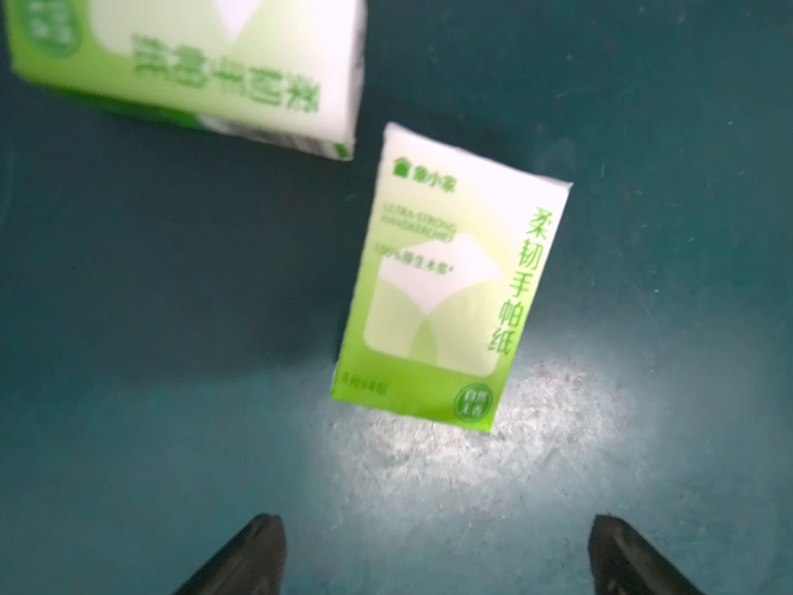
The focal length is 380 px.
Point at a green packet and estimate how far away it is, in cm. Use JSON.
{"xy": [464, 218], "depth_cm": 9.9}
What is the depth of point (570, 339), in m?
0.140
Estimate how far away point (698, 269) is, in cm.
13.9
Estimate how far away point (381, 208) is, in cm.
9.7
